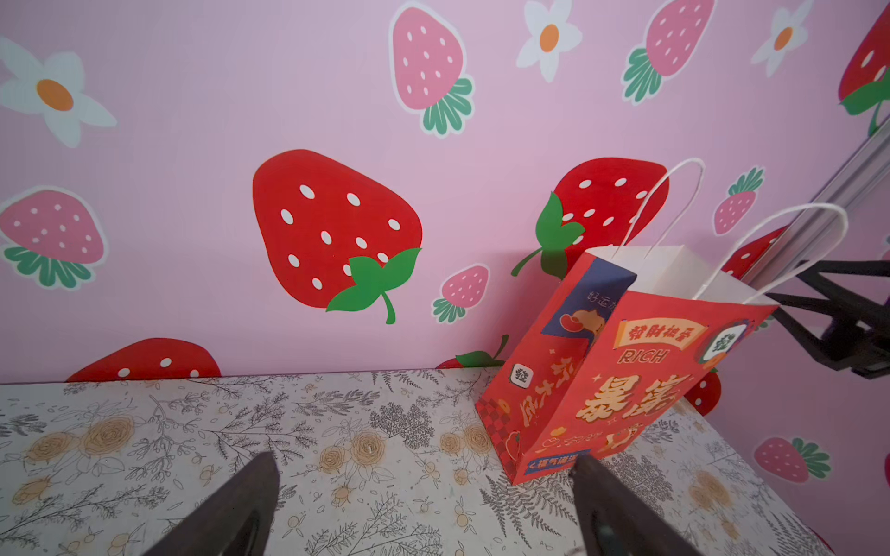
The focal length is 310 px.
* **fingers to the bag at pixel (638, 325) forward along the gripper's pointing direction:** 16 centimetres
* **the bag at pixel (638, 325) sideways correction:** right 17 centimetres
